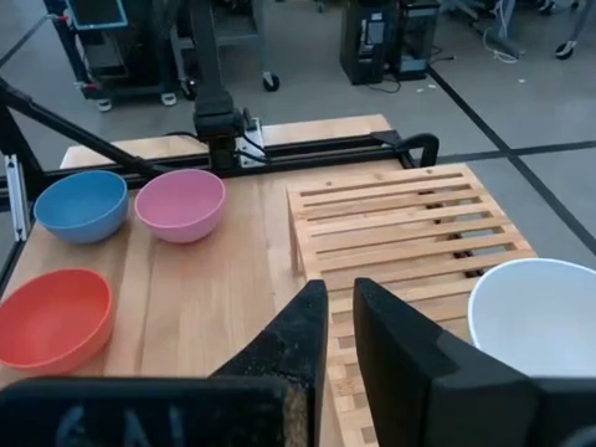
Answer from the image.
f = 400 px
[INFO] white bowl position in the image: [576, 325]
